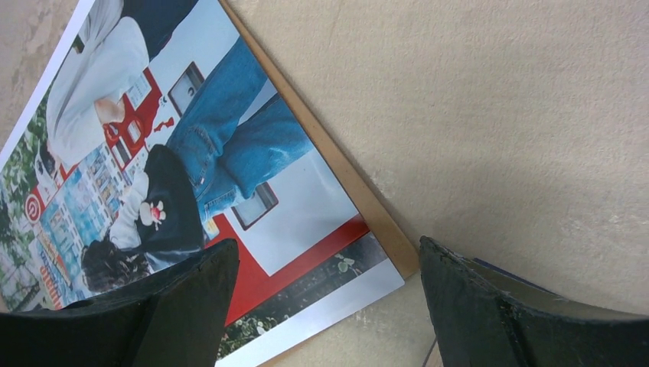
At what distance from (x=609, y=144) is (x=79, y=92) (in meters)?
0.337

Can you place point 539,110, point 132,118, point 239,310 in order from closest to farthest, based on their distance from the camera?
point 539,110
point 239,310
point 132,118

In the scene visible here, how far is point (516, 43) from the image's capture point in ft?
0.430

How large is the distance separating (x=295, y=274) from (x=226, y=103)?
107mm

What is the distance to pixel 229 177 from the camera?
19.7cm

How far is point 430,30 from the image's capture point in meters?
0.145

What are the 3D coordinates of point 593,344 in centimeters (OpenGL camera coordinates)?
(4.0, -2.4, -5.0)

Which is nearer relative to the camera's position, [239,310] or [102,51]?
[239,310]

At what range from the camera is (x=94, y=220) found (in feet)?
0.855

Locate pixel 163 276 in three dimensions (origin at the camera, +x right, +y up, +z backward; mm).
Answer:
(-49, -26, -96)

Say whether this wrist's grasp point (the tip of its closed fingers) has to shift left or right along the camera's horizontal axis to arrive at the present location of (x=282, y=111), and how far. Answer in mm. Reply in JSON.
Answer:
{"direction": "left", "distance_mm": 24}

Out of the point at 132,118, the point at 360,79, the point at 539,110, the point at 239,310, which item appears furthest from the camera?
the point at 132,118

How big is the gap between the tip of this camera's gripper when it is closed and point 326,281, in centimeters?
3.5

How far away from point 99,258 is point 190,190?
0.118 meters

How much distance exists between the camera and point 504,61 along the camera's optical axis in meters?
0.133

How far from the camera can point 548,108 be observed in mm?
128

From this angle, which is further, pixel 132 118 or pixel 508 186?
pixel 132 118

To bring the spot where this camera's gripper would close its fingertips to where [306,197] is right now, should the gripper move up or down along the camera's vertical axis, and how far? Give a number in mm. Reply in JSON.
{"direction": "up", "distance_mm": 21}

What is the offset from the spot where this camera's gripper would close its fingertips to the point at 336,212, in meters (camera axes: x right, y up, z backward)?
(0.005, 0.014, -0.020)

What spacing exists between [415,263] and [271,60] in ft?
0.429

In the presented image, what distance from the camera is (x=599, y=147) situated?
0.122 metres

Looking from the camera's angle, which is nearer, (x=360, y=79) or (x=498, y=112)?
(x=498, y=112)

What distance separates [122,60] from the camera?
23.3 cm

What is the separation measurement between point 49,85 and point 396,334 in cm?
33.7

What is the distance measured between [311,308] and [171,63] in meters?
0.175

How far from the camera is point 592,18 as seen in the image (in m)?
0.120

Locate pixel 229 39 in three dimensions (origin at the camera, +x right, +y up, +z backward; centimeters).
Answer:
(-5.8, 8.6, -19.2)
